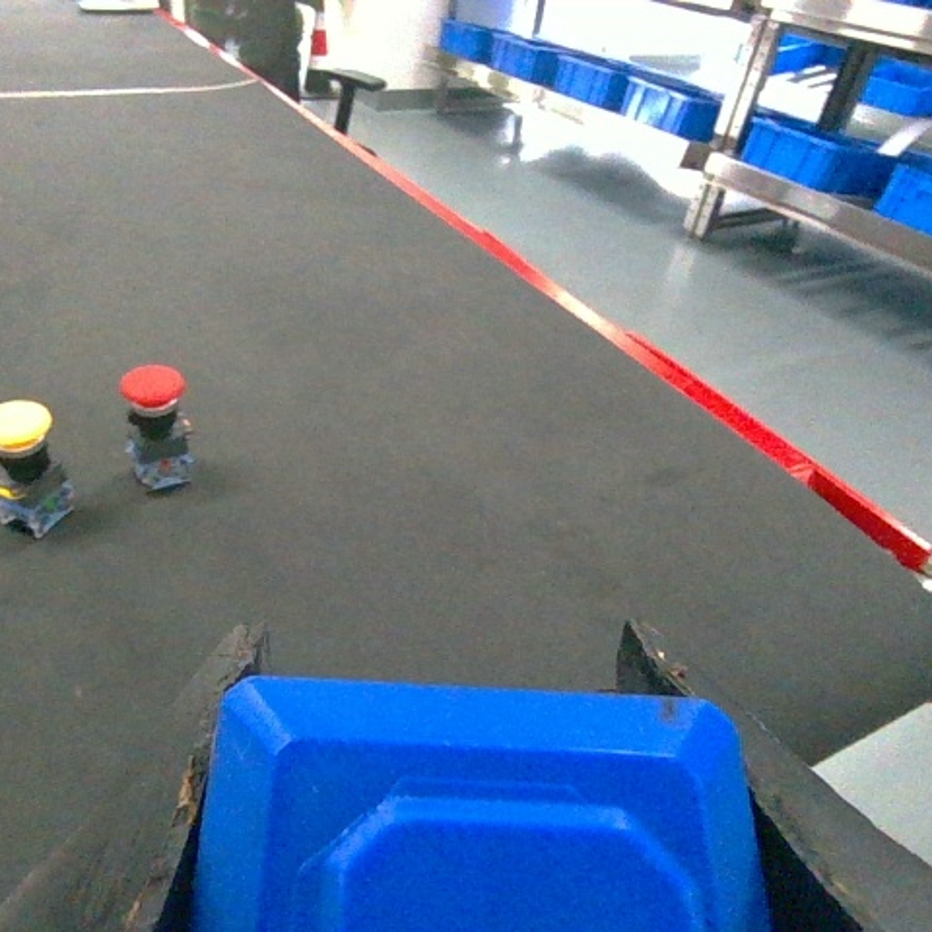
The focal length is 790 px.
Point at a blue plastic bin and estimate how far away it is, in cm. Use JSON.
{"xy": [474, 818], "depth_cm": 5.9}
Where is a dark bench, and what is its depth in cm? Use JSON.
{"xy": [377, 371], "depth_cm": 67.8}
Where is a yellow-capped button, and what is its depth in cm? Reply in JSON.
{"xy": [24, 465], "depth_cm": 45.4}
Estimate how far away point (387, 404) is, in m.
0.64
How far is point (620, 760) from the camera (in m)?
0.07
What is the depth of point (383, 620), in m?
0.46
